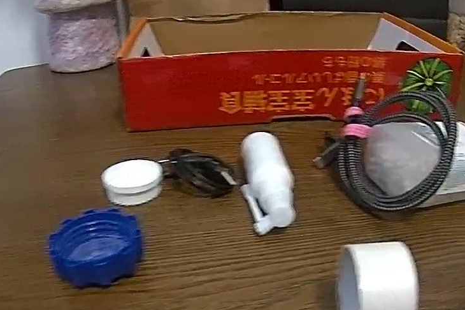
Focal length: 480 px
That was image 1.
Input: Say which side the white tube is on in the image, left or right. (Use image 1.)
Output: Right.
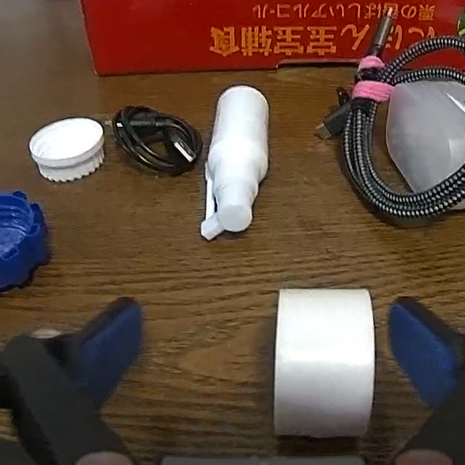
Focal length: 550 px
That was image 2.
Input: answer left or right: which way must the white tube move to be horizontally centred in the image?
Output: Left.
